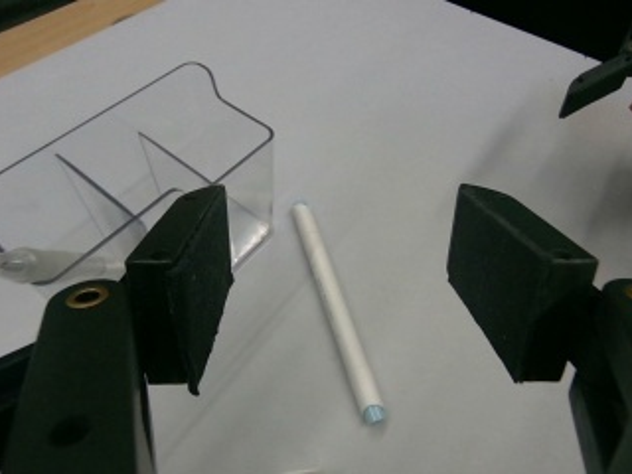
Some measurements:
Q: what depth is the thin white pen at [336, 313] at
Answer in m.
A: Seen from the camera, the thin white pen at [336, 313] lies at a depth of 0.248 meters.
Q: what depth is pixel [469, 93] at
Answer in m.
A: Seen from the camera, pixel [469, 93] lies at a depth of 0.390 meters.
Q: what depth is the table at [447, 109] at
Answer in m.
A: Seen from the camera, the table at [447, 109] lies at a depth of 0.377 meters.
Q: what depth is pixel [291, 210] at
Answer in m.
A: Seen from the camera, pixel [291, 210] lies at a depth of 0.303 meters.
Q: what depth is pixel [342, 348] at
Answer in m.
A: Seen from the camera, pixel [342, 348] lies at a depth of 0.238 meters.
